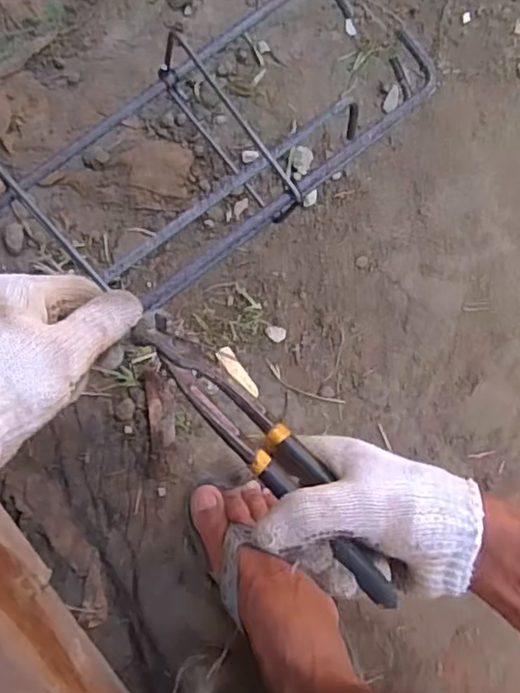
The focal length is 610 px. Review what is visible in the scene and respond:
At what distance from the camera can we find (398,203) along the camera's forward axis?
631 millimetres

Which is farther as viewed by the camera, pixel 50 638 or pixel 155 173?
pixel 155 173

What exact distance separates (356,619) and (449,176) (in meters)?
0.458

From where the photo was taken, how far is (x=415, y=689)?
0.601 metres

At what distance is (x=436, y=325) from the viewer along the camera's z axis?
618mm

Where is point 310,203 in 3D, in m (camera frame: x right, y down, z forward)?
(0.051, -0.146, 0.618)

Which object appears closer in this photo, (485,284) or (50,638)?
(50,638)

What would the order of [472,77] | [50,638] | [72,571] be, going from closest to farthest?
[50,638], [72,571], [472,77]

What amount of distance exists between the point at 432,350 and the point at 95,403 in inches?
13.26

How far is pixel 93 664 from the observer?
1.753 ft

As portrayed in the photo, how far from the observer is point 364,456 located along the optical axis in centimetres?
37.1

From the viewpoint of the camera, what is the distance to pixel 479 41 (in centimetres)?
64.4

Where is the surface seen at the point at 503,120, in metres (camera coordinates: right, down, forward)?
(0.261, -0.242, 0.644)

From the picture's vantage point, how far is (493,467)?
2.036 feet

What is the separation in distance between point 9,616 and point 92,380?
0.215m

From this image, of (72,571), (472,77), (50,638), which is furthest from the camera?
(472,77)

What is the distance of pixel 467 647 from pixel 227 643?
0.234 m

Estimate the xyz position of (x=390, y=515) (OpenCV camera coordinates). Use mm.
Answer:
(72, 93, 335)

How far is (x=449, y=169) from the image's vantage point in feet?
2.092

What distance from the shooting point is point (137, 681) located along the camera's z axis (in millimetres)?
578

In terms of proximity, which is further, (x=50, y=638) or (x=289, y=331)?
(x=289, y=331)

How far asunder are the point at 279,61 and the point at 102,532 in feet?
1.613

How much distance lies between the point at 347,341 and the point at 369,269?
0.255ft
